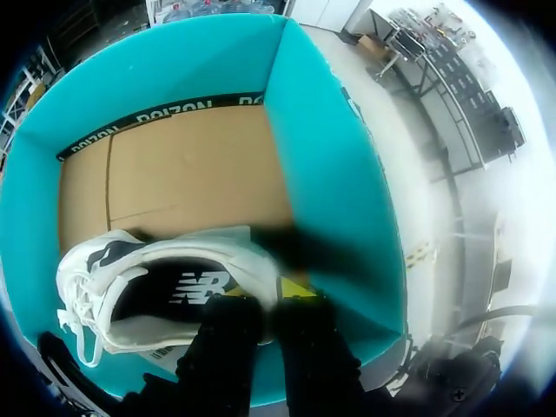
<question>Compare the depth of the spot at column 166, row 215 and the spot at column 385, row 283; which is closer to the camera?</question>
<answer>Should be the spot at column 385, row 283.</answer>
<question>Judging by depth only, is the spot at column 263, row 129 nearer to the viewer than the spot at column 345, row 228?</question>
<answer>No</answer>
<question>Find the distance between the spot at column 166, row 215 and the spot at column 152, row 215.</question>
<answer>Estimated: 0.020m.</answer>
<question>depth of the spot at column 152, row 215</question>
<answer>Around 0.192m.</answer>
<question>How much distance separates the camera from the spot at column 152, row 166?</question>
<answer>Maybe 0.199m.</answer>
